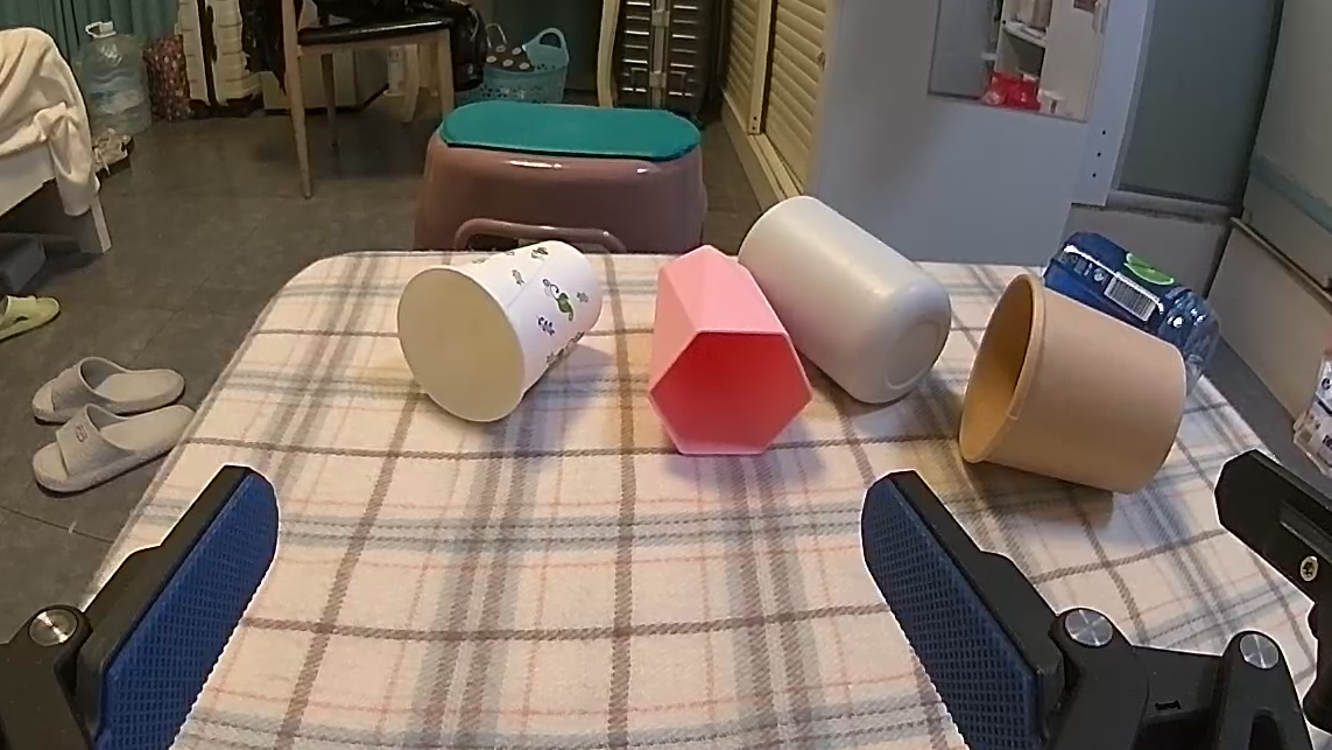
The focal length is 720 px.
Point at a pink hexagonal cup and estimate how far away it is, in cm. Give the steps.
Location: (726, 386)
Edges: (648, 391), (780, 323)
Apparent size = √((780 - 648)² + (391 - 323)²) = 148 px
Real size ≈ 6.0 cm
Distance from the camera = focal length × real size / apparent size = 720 × 6.0 / 148 = 29.2 cm
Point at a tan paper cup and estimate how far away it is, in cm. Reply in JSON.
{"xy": [1076, 397], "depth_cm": 23.2}
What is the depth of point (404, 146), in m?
2.230
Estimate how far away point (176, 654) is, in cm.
7.1
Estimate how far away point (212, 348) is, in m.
1.242
